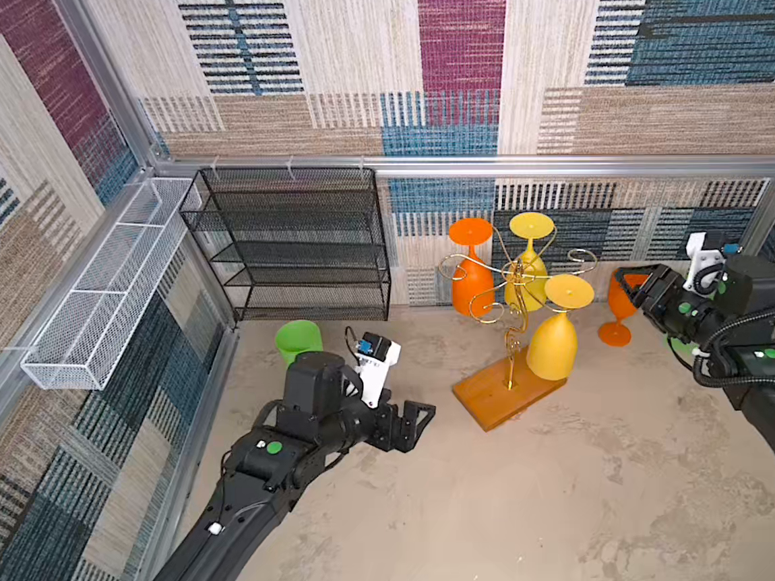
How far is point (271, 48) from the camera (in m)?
0.815
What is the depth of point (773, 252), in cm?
108.9
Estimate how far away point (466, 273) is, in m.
0.931
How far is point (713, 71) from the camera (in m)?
0.870
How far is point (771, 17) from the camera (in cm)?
81.0
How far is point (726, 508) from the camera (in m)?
0.926
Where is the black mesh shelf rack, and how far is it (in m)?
(286, 244), 1.130 m
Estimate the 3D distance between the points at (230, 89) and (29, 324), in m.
0.485
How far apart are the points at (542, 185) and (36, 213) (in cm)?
83.8
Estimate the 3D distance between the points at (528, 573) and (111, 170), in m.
0.974
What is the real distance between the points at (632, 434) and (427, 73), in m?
0.763
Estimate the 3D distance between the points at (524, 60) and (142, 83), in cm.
64.0
